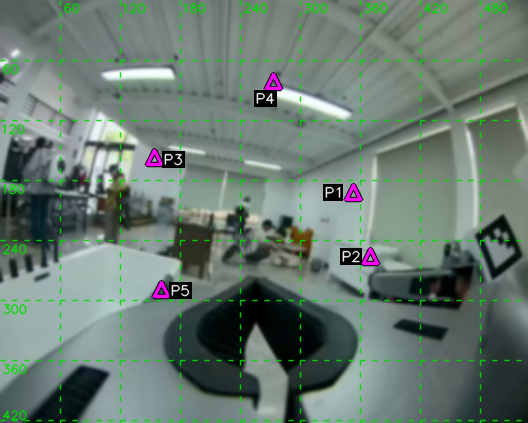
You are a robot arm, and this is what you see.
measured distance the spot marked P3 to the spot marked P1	6.14 meters
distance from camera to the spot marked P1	3.21 meters
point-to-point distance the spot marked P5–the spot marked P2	2.41 meters
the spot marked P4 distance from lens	1.80 meters
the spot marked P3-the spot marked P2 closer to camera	The spot marked P2
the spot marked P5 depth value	0.72 meters
